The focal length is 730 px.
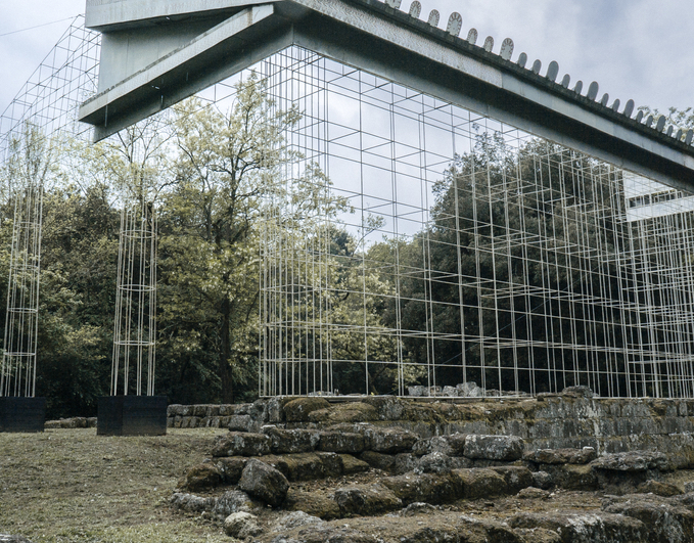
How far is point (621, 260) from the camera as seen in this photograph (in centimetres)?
2498

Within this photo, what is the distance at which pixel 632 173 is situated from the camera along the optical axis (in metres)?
22.7

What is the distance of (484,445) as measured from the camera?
8.21 metres

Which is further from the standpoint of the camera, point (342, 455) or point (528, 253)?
point (528, 253)

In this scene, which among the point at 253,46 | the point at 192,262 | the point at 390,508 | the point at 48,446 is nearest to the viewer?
the point at 390,508

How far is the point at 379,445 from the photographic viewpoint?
332 inches

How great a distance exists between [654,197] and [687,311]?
13.4 feet

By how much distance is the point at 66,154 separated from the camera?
88.1 ft

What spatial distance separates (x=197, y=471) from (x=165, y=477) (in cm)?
211

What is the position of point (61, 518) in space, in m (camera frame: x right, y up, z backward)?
(-2.34, -2.03, -6.00)

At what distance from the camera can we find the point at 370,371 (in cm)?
2912

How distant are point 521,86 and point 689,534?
46.4ft

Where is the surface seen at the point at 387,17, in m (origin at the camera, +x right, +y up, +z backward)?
(0.77, 4.81, -13.77)

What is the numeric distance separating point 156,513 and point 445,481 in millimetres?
2476

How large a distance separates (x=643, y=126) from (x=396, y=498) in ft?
59.6

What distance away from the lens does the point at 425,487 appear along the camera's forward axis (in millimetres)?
6101

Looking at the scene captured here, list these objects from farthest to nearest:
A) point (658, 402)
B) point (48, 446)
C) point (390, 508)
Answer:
point (658, 402), point (48, 446), point (390, 508)

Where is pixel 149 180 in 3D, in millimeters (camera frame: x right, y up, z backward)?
(-5768, 2660, -21155)

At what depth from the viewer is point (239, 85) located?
16.1 metres

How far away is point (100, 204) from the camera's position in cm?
2636

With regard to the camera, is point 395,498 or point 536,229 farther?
point 536,229

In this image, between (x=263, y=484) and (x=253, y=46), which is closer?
(x=263, y=484)

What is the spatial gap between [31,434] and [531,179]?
20.3 m
